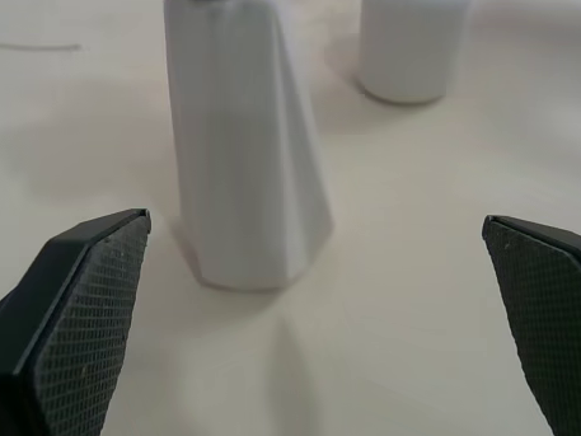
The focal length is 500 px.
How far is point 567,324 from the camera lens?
75 mm

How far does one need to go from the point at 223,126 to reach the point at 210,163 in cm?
1.9

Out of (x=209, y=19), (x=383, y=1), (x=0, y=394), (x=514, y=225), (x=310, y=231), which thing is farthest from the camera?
(x=383, y=1)

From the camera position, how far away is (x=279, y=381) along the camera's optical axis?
224 mm

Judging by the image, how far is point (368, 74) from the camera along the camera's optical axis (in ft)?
1.21

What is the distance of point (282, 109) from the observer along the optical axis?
0.604ft

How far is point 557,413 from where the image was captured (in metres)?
0.08

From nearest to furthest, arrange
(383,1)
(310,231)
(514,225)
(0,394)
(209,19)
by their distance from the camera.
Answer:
(0,394)
(514,225)
(209,19)
(310,231)
(383,1)

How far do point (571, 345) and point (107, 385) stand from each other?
0.07m

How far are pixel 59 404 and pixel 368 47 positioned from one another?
0.34 meters

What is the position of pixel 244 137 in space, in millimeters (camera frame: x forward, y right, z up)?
(185, -17, 30)

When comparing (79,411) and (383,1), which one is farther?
(383,1)

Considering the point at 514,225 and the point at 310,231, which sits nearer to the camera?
the point at 514,225

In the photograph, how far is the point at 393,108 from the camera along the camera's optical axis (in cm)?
36.3

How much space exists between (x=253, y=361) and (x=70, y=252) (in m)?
0.17

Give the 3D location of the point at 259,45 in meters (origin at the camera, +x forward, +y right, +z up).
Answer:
(0.168, -0.010, 0.059)

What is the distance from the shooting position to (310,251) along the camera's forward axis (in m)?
0.24

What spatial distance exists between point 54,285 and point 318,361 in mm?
177

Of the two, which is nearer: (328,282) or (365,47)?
(328,282)

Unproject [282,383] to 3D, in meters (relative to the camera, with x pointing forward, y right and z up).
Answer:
(0.224, -0.003, -0.073)

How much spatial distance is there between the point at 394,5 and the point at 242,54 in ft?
0.64

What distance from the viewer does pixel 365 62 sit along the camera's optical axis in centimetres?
36.6

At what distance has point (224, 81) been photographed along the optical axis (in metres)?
0.17
